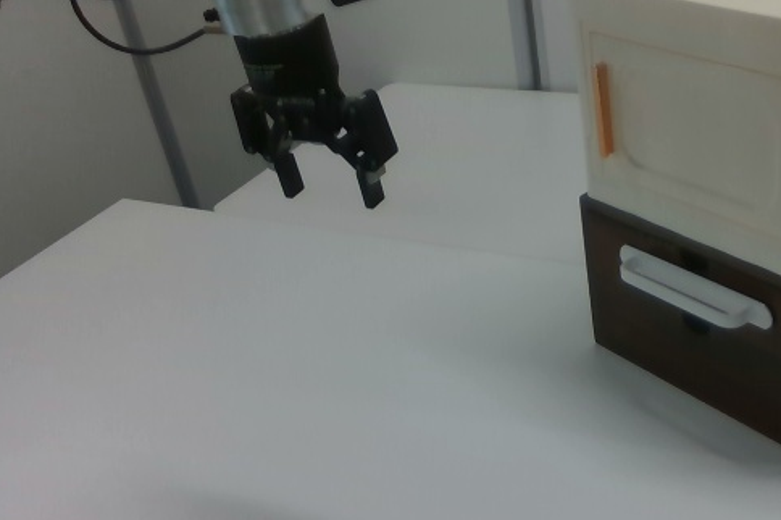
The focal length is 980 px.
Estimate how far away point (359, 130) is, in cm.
80.8
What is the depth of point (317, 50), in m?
0.79
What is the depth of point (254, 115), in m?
0.87
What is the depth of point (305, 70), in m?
0.79
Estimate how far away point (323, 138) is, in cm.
82.6
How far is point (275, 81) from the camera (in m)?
0.79
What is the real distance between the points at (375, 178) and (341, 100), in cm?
7.3
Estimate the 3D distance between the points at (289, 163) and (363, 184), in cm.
9.3
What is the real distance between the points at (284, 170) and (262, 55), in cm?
13.7
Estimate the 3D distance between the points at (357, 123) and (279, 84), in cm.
6.8
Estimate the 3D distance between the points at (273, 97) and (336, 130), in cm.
6.1
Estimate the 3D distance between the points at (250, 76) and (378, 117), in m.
0.11
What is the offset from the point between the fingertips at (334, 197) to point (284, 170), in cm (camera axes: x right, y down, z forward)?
-4.5, -2.5, 0.0
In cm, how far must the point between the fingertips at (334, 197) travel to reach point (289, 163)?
5.3
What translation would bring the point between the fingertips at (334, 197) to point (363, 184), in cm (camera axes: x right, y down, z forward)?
3.3, -0.6, -4.4
